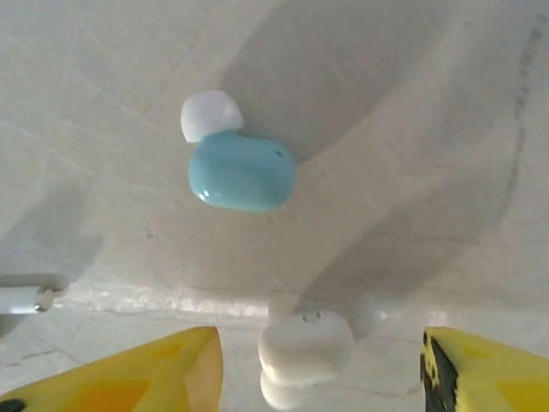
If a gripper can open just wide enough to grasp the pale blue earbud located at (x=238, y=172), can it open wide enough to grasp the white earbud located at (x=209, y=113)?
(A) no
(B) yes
(B)
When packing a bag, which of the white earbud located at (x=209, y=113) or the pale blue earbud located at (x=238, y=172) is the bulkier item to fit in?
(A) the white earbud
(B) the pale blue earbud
(B)
